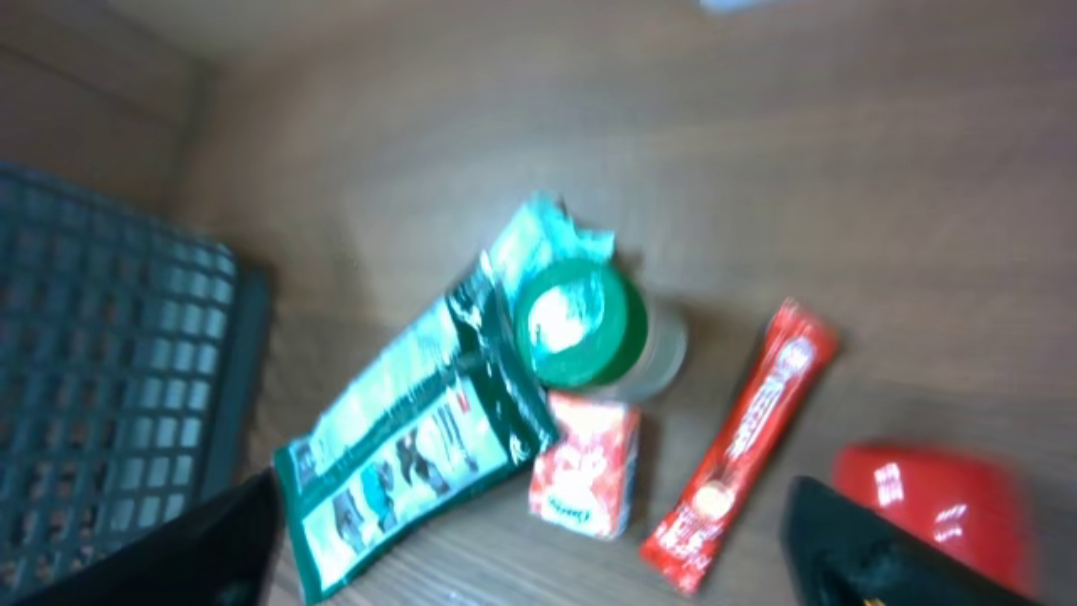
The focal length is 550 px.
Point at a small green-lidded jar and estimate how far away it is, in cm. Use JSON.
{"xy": [599, 339], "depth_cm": 25.1}
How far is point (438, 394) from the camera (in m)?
0.365
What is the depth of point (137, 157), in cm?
80.4
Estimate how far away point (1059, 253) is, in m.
0.229
